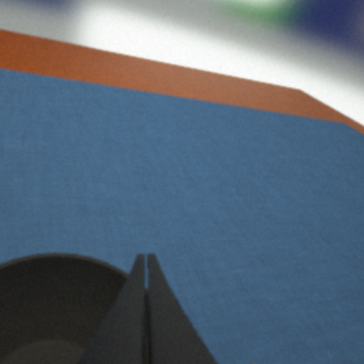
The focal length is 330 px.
Q: Does the surface at x=180, y=147 lie beyond 210mm of the camera?
A: No
B: Yes
A: B
Q: What is the distance between the camera and the surface at x=284, y=257?
A: 635mm
B: 2060mm
C: 352mm
D: 1143mm
A: C
Q: Of the surface at x=332, y=184 and the surface at x=134, y=195, which lies nearer to the camera?
A: the surface at x=134, y=195
B: the surface at x=332, y=184
A: A
Q: From the camera's point of view, which is nearer: the surface at x=225, y=342 or the surface at x=270, y=128?
A: the surface at x=225, y=342
B: the surface at x=270, y=128
A: A
Q: distance from the surface at x=225, y=342 to the surface at x=134, y=195?
A: 158mm
B: 331mm
A: A
